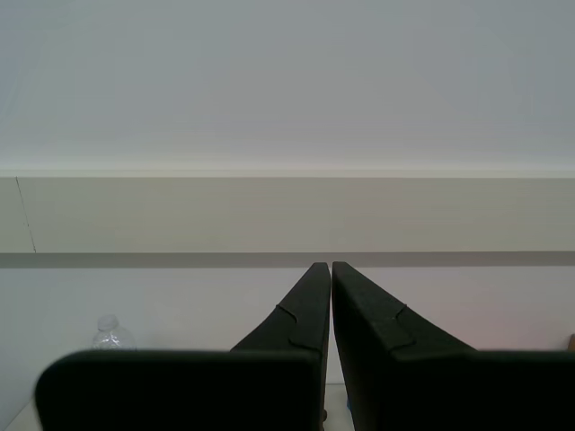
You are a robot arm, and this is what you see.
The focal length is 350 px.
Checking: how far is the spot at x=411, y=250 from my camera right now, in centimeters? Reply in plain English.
The estimated depth of the spot at x=411, y=250 from the camera is 51.1 cm.
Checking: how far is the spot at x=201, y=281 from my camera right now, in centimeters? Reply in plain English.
The estimated depth of the spot at x=201, y=281 from the camera is 52.5 cm.
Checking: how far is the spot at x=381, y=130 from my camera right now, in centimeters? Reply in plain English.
The estimated depth of the spot at x=381, y=130 from the camera is 46.9 cm.
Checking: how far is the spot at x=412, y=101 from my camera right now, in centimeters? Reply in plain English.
The estimated depth of the spot at x=412, y=101 from the camera is 45.7 cm.
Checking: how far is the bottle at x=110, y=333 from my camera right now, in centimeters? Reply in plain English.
The estimated depth of the bottle at x=110, y=333 from the camera is 53.4 cm.
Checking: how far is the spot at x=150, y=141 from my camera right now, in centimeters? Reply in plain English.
The estimated depth of the spot at x=150, y=141 from the camera is 46.5 cm.
